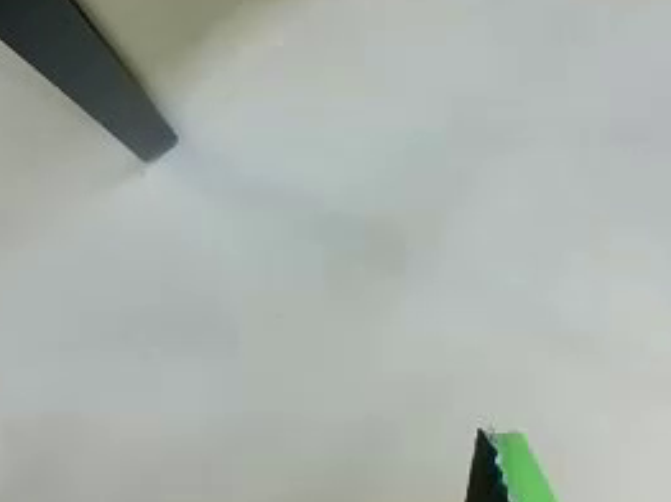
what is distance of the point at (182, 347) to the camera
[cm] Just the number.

23.6

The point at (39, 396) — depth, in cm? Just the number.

23.3

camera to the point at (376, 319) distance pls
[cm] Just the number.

23.9

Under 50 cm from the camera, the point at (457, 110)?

Yes

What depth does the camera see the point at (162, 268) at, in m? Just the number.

0.237

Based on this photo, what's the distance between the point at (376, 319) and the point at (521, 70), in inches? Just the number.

3.1

